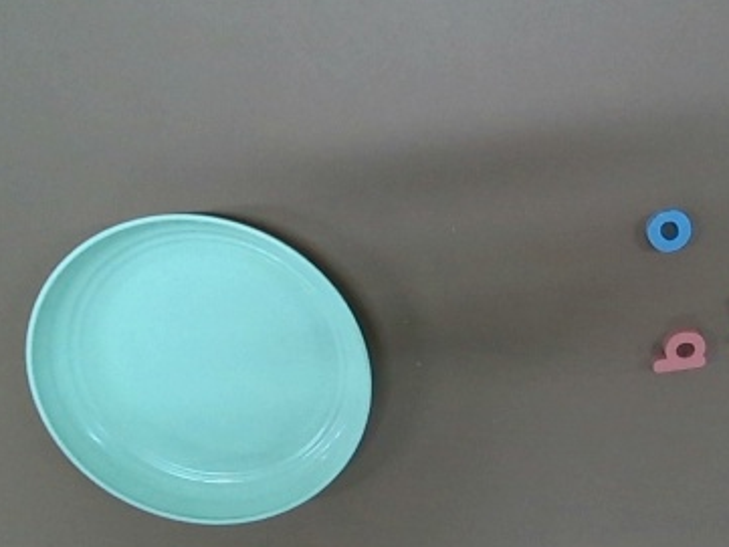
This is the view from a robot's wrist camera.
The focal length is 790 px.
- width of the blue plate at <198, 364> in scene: 20 cm
